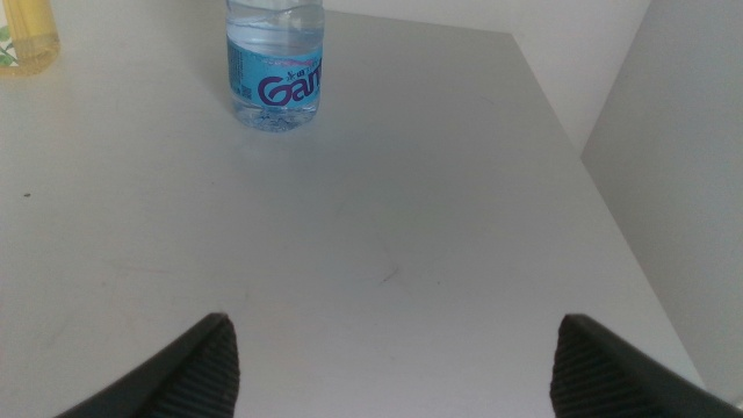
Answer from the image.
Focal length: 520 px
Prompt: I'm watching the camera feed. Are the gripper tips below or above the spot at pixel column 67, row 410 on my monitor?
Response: Above

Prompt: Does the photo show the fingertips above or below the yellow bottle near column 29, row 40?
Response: Below

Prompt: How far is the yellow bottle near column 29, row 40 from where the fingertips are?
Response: Roughly 0.420 m

